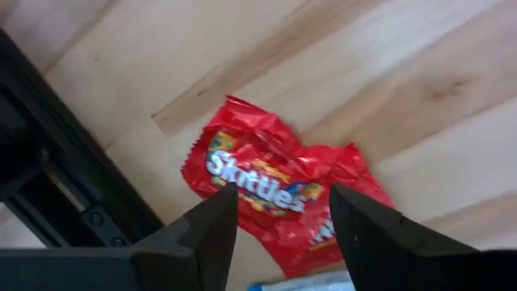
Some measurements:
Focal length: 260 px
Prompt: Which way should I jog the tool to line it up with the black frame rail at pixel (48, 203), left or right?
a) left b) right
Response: a)

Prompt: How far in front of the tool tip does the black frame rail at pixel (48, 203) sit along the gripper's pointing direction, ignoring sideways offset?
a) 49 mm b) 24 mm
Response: a)

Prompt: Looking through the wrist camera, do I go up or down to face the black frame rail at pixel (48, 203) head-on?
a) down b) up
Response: a)

